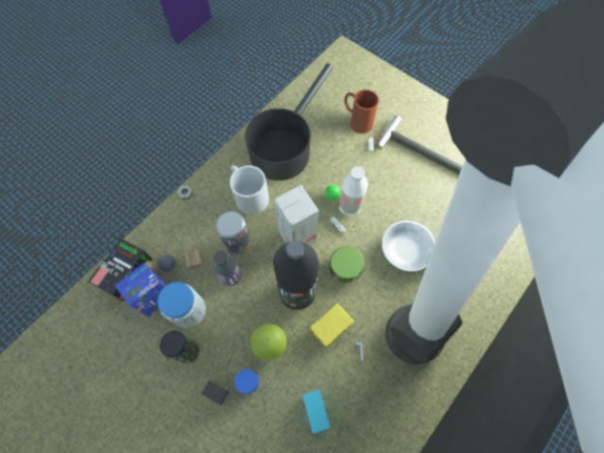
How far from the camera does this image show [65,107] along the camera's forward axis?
239.6cm

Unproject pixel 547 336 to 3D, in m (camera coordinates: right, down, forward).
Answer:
(0.412, 0.185, 0.724)

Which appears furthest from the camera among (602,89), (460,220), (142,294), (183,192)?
(183,192)

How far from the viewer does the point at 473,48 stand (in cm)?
255.0

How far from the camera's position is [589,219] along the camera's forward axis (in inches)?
12.03

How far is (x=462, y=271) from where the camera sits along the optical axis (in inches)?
21.75

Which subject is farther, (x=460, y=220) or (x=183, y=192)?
(x=183, y=192)

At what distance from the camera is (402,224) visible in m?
1.085

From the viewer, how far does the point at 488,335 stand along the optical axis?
3.288 feet

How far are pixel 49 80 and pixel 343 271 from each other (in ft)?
7.599

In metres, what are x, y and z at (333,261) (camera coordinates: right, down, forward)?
(0.076, 0.085, 1.037)

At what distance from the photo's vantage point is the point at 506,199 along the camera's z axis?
15.79 inches

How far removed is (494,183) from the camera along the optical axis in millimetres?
390

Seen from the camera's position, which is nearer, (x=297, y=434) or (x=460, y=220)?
(x=460, y=220)

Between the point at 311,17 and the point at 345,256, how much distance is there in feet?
6.914

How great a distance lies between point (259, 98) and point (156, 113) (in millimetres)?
573

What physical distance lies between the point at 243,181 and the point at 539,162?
872mm

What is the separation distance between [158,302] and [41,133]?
1.909 metres

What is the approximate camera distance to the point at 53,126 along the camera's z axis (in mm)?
2346

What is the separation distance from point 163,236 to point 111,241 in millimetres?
1134

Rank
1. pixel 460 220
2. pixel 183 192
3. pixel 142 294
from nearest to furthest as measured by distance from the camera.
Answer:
1. pixel 460 220
2. pixel 142 294
3. pixel 183 192

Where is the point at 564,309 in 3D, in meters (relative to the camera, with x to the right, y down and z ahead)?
(0.200, 0.063, 0.329)
